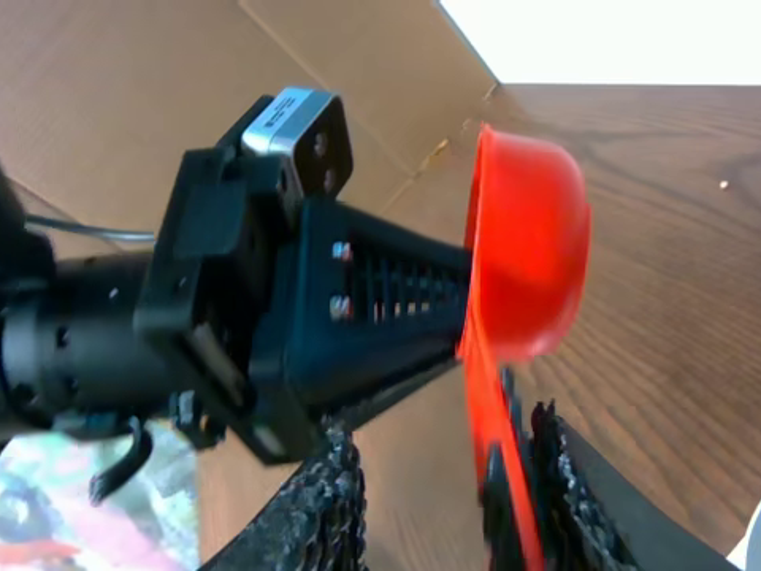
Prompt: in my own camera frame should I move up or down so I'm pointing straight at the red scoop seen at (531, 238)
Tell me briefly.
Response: Camera frame says up.

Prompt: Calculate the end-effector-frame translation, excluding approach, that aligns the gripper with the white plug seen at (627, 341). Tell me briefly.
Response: This photo doesn't show any white plug.

